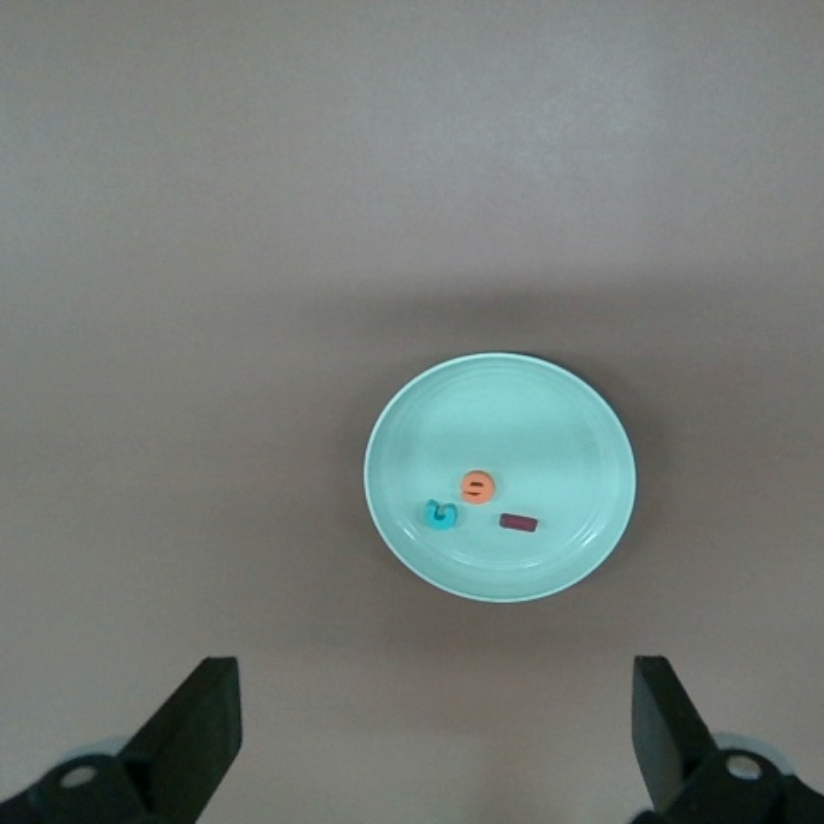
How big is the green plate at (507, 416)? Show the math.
Physical span ≈ 19.6 cm
Edges: (364, 478), (634, 478)
Span in pixels = 634 - 364 = 270 px
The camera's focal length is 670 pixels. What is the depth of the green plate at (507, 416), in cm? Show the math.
Depth = focal length * physical span / span in pixels = 670 * 19.6 / 270 = 48.6 cm
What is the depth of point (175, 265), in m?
0.474
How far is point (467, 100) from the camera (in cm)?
42.6
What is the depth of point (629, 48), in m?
0.411
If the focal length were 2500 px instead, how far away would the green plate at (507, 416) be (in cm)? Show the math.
Depth = focal length * physical span / span in pixels = 2500 * 19.6 / 270 = 181.5 cm
